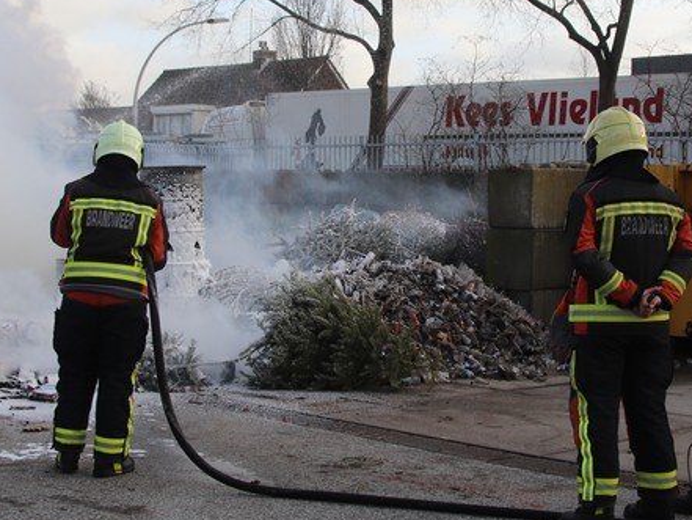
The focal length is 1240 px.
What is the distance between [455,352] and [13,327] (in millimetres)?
3762

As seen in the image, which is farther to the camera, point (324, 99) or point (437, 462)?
point (324, 99)

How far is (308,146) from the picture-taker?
82.0 feet

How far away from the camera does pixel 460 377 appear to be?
10.5 m

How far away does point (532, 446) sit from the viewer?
786 cm

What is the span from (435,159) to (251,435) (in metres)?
16.4

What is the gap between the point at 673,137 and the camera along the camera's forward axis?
21.5 m

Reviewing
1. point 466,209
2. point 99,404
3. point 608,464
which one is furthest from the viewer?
point 466,209

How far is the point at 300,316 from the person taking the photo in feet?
33.2

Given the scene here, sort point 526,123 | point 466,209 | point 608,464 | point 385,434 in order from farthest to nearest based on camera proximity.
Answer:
point 526,123, point 466,209, point 385,434, point 608,464

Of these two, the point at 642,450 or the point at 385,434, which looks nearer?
the point at 642,450

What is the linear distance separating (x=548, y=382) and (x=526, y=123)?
2275cm

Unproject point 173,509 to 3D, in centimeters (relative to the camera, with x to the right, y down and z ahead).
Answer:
(-84, 122, 611)

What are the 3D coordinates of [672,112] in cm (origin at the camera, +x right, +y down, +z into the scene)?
(759, -343, 2866)

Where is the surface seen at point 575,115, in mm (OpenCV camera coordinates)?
(5897, -3720, 31752)

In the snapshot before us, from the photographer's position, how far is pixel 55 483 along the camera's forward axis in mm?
6655

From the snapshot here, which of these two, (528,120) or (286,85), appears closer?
(528,120)

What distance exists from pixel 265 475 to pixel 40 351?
4036mm

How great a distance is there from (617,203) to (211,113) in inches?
1609

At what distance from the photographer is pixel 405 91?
34895 millimetres

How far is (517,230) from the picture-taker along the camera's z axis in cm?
1178

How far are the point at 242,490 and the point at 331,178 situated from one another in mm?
17340

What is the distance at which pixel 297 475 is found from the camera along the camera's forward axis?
22.8ft
